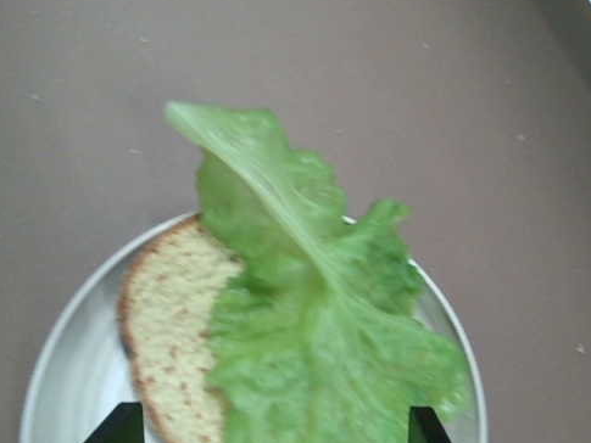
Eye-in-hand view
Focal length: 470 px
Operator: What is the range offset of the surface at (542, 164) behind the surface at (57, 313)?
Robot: 86 millimetres behind.
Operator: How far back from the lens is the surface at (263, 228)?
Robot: About 193 millimetres from the camera.
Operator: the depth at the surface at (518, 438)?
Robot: Its depth is about 243 millimetres.
